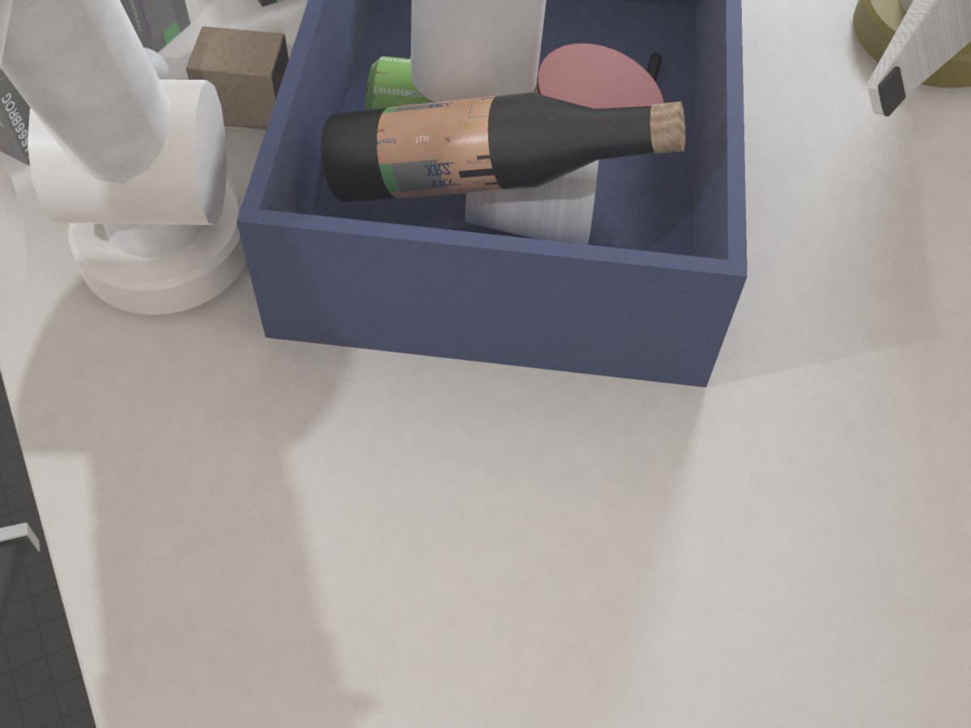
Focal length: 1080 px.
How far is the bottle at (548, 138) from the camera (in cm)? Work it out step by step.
Actual size ≈ 23.5 cm
Edges: (321, 157), (685, 127)
Apparent size = √((685 − 321)² + (157 − 127)²) = 365 px
Distance = focal length × actual size / apparent size = 1080 × 23.5 / 365 = 69.5 cm
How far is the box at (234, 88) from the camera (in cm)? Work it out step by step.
Actual size ≈ 7.3 cm
Edges: (231, 126), (240, 30)
Apparent size = √((240 − 231)² + (126 − 30)²) = 96 px
Distance = focal length × actual size / apparent size = 1080 × 7.3 / 96 = 82.1 cm
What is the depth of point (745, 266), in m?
0.627
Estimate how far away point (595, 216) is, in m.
0.800
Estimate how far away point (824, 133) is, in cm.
85.9
